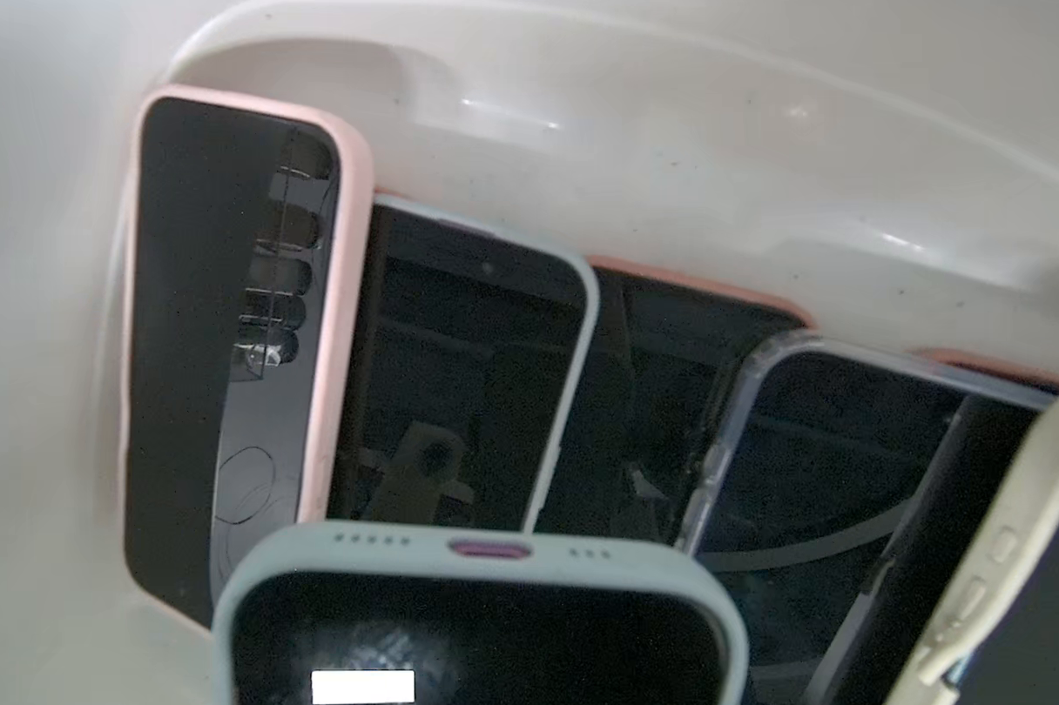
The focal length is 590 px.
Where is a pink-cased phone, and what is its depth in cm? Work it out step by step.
Position in the image: (252, 171)
Edges: (200, 622), (262, 97)
Span in the image = √((262 - 200)² + (622 - 97)²) = 529 px
Physical span ≈ 14.7 cm
Distance = focal length × physical span / span in the image = 590 × 14.7 / 529 = 16.4 cm
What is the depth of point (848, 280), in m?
0.153
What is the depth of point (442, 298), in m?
0.154
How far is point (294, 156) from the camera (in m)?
0.145
